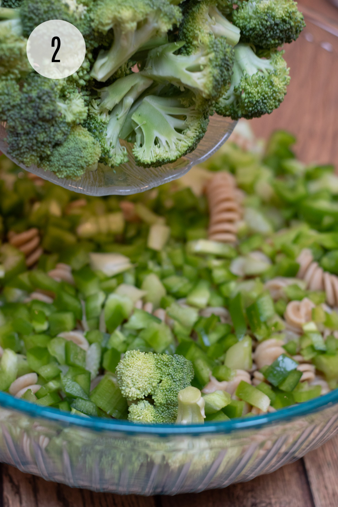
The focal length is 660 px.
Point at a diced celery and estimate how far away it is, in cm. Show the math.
Location: (211, 248)
Edges: (186, 245), (236, 252)
Size in the image = √((236 - 186)² + (252 - 245)²) = 50 px
True size ≈ 2.4 cm
Distance from the camera = focal length · true size / size in the image = 660 · 2.4 / 50 = 31.7 cm
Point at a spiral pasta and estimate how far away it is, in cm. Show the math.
Location: (223, 208)
Edges: (221, 171), (224, 242)
Size in the image = √((224 - 221)² + (242 - 171)²) = 71 px
True size ≈ 3.5 cm
Distance from the camera = focal length · true size / size in the image = 660 · 3.5 / 71 = 32.5 cm
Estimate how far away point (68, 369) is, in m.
0.256
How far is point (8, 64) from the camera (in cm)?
21.4
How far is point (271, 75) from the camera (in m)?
0.248
